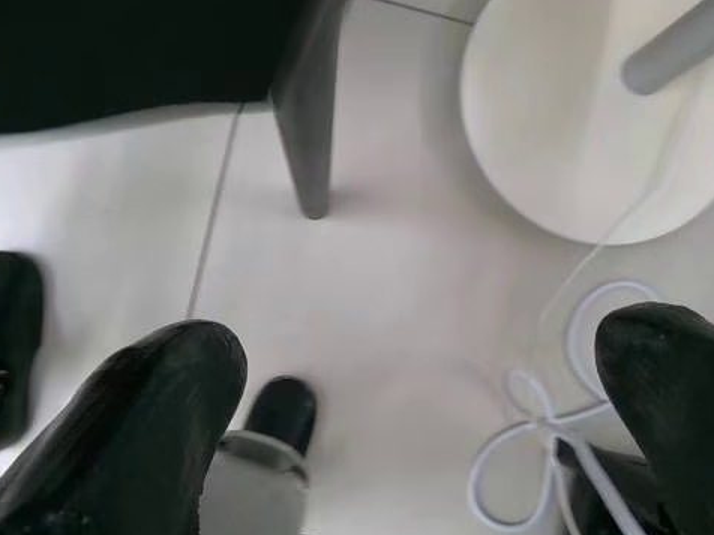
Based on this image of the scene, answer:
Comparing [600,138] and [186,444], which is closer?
[186,444]

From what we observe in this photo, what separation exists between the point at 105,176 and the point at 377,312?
1.020 feet

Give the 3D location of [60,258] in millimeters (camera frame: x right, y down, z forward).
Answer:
(-296, -9, 614)

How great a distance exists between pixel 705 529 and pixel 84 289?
2.049ft

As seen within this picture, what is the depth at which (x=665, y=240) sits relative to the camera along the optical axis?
27.12 inches

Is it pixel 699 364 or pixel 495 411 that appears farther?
pixel 495 411

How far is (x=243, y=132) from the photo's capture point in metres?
0.647

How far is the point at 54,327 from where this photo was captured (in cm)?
61.1

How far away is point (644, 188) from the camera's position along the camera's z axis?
0.660 metres

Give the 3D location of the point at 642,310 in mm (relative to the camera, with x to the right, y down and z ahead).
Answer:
(44, 7, 92)

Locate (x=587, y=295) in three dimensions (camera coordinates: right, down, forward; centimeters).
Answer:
(25.6, 3.1, 67.2)

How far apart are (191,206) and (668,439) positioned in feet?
1.946

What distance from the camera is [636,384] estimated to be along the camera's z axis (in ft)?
0.298

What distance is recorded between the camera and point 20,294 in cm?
59.4

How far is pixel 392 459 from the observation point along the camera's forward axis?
64.4 cm

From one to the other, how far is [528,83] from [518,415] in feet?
1.171

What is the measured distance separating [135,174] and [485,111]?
1.192 ft

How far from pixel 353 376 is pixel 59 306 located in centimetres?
30.5

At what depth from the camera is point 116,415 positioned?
6.8cm

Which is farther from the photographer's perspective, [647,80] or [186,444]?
[647,80]

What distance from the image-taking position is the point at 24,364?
1.941ft
